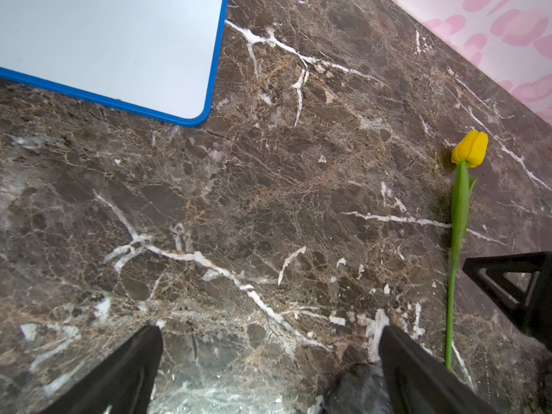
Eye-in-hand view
the yellow tulip near (471, 148) left-right offset from the jaws = right by 25.7 cm
the blue-edged whiteboard near (129, 55) ahead of fingertips along the gripper's axis = 16.8 cm
in-hand camera vertical offset from the gripper's centerline to the blue-edged whiteboard near (129, 55) = up by 10.6 cm
vertical error from the gripper axis to the yellow tulip near (471, 148), wrist view = up by 1.6 cm
the blue-edged whiteboard near (129, 55) offset left or right of the jaws = left by 11.9 cm
